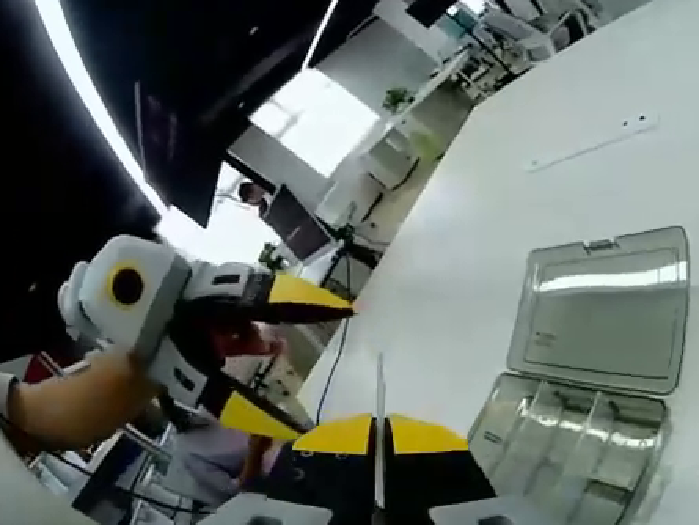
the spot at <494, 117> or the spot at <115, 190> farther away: the spot at <115, 190>
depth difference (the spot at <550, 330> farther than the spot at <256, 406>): 82 millimeters
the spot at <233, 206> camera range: 4128 millimeters
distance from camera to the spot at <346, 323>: 851 millimeters
